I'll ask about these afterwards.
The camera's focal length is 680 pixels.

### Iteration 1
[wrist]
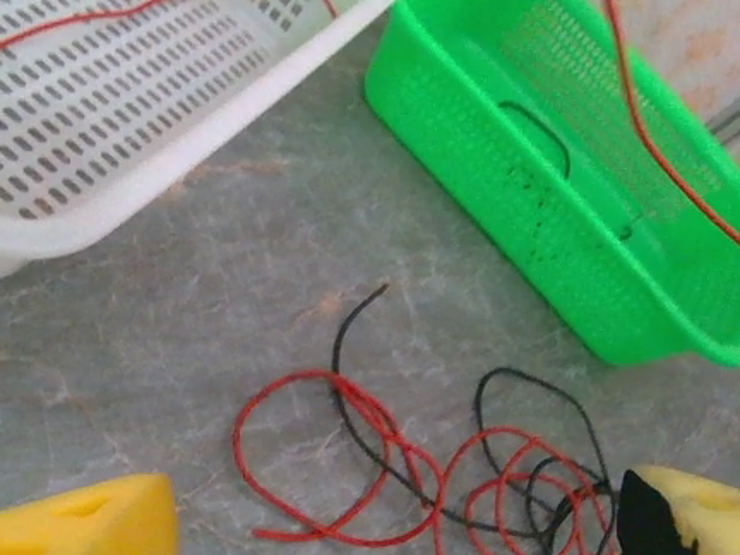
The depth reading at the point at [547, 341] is 49.6 cm.
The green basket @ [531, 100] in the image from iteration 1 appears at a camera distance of 64.4 cm.
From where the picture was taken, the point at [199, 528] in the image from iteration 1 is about 30.7 cm away.

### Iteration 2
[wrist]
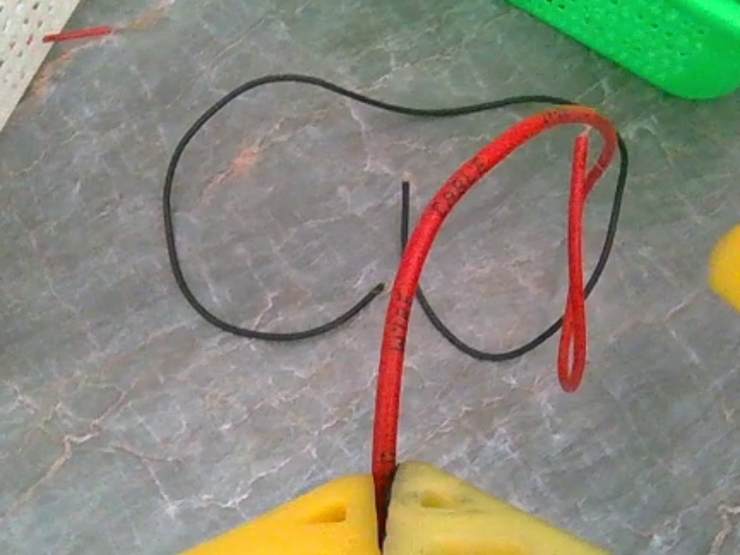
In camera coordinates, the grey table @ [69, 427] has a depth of 29.7 cm.
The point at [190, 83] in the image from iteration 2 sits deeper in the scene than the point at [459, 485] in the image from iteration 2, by 26.2 cm.
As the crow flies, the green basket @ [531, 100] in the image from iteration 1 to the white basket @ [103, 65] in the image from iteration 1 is 40.5 cm.
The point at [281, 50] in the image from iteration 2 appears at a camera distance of 35.6 cm.
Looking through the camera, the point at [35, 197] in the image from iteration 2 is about 32.6 cm away.
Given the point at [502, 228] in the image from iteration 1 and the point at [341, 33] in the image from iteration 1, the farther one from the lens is the point at [502, 228] in the image from iteration 1.
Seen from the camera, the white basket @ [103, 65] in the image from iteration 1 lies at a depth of 39.2 cm.
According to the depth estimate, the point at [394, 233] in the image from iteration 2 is 32.9 cm from the camera.
